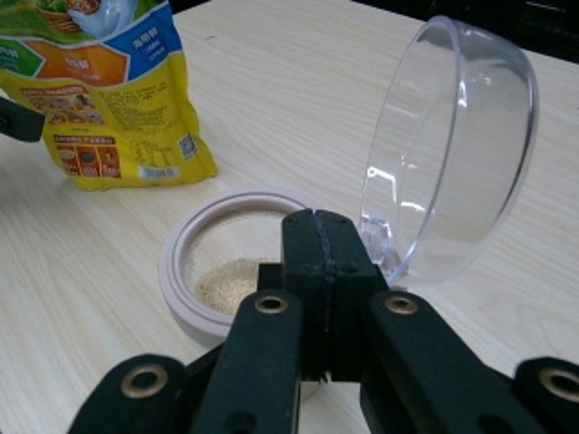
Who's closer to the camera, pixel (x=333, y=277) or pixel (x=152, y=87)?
Pixel (x=333, y=277)

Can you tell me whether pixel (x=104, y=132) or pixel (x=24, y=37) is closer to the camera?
Pixel (x=24, y=37)

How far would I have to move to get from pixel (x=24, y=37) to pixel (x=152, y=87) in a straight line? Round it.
8 cm

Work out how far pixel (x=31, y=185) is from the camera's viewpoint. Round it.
34 cm

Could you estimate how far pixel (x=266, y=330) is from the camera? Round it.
7 cm

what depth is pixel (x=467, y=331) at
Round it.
24 cm

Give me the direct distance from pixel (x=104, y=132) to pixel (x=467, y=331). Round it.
29 cm

